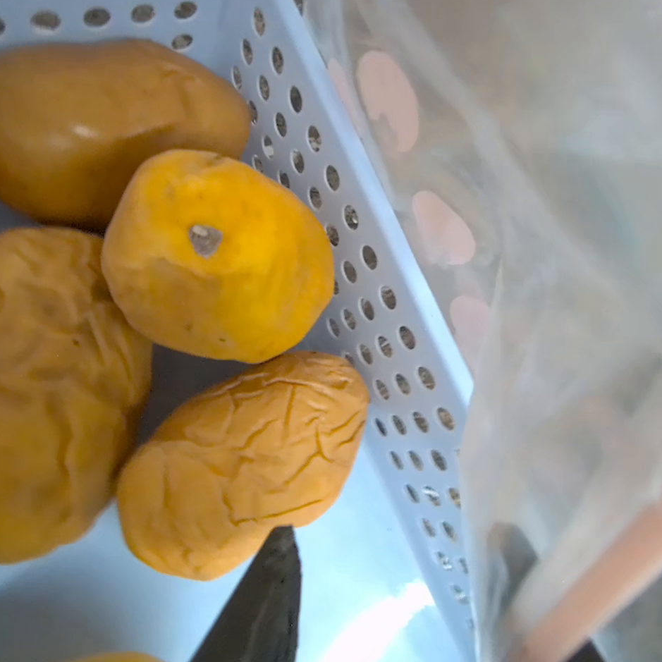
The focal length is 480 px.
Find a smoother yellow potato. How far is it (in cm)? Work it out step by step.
Position in the image: (216, 253)
Endpoints: (166, 346), (267, 179)
Span in the image = √((267 − 166)² + (346 − 179)²) = 195 px
True span ≈ 5.1 cm
Depth = focal length × true span ÷ span in the image = 480 × 5.1 ÷ 195 = 12.6 cm
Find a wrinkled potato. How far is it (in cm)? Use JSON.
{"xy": [28, 364], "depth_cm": 12.4}
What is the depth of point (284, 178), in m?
0.188
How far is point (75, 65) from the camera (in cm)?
14.3
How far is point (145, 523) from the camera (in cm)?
13.8
